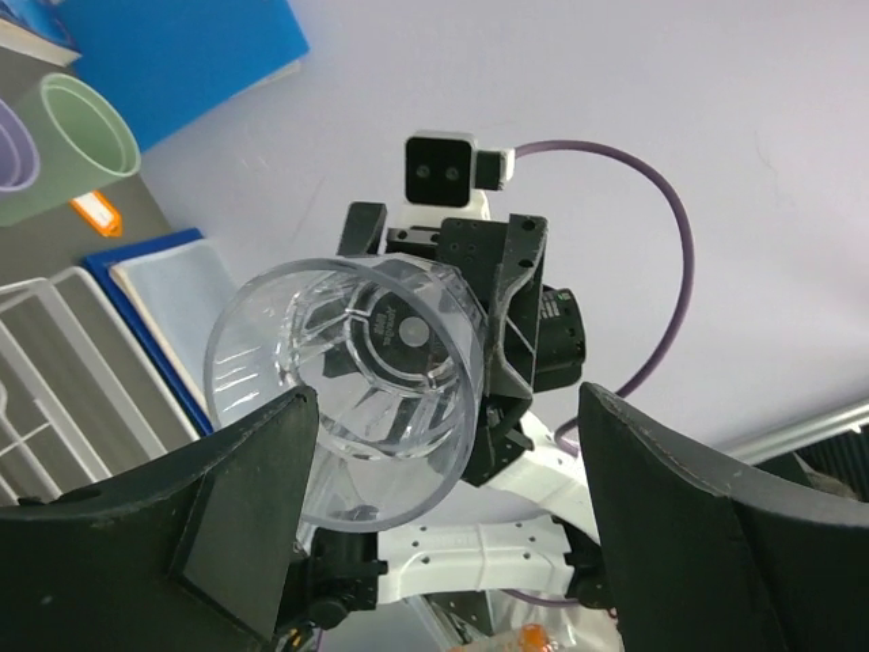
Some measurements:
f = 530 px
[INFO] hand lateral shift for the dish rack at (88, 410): left by 0.31m
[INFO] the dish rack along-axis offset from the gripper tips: 0.16m
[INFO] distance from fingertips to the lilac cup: 0.38m
